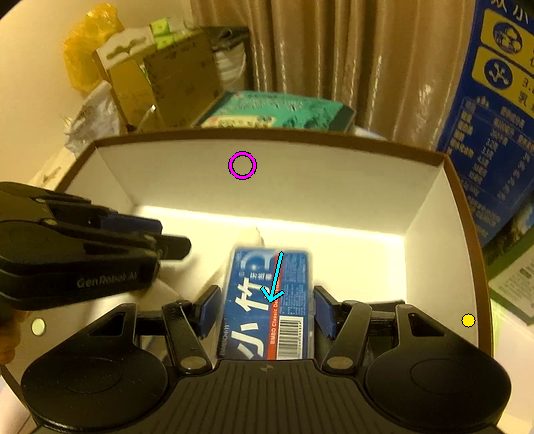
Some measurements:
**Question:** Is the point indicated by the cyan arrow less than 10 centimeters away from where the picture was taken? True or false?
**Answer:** false

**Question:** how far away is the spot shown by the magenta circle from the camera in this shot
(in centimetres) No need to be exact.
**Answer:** approximately 20 centimeters

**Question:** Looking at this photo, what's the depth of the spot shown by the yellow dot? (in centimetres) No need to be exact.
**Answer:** approximately 10 centimeters

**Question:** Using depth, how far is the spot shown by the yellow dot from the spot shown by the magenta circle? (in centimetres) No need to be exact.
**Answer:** approximately 20 centimeters

